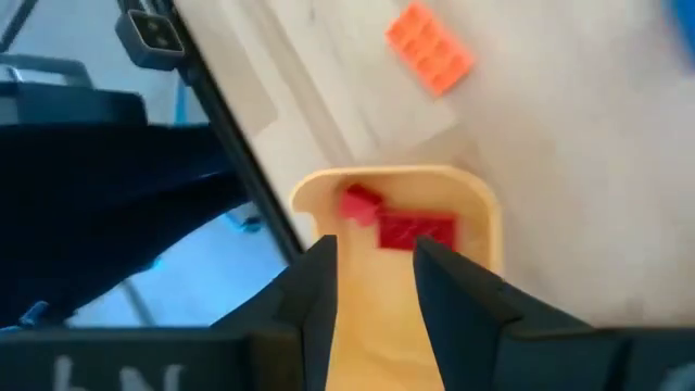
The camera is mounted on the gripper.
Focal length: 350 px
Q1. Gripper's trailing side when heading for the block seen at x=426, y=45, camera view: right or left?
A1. left

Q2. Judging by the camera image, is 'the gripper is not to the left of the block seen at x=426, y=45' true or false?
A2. false

